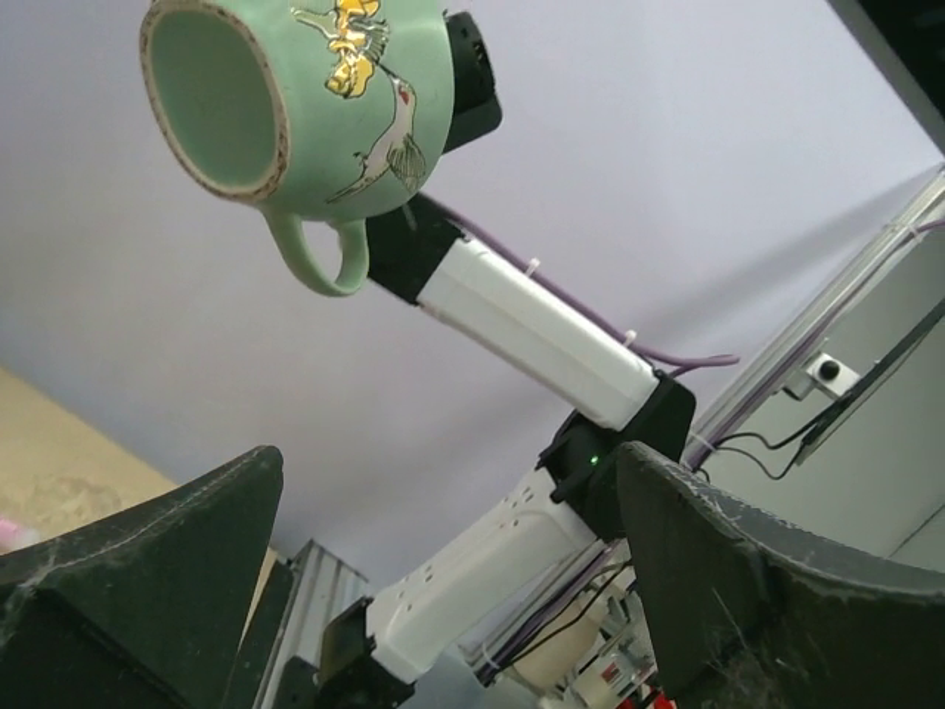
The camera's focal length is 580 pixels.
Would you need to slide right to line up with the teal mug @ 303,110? no
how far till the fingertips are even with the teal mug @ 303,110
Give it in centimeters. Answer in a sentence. Projected onto the approach axis, the distance from the fingertips to the teal mug @ 303,110 comes to 6.3 centimetres.
